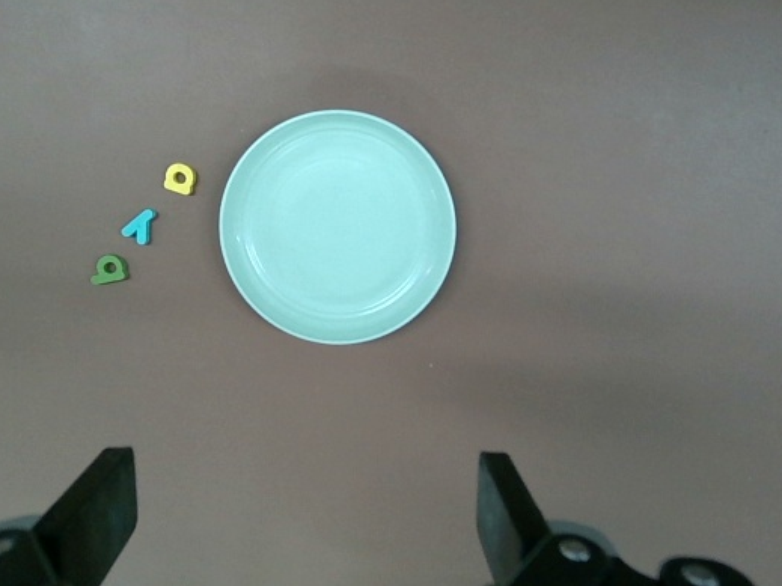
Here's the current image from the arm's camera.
Query: how much to nudge the hand left or right for the plate at (338, 223)
Result: Centering the tool tip on the plate at (338, 223) calls for a sideways translation of 0.4 cm to the right.
Query: How far must the jaws travel forward to reach the level of the plate at (338, 223)?
Result: In the gripper's forward direction, the gap from the tips to the plate at (338, 223) measures 35.2 cm.
Query: wrist cam says up or down from the gripper axis for the plate at (338, 223)?
Result: Pointing the TCP at the plate at (338, 223) means moving it in the image up.
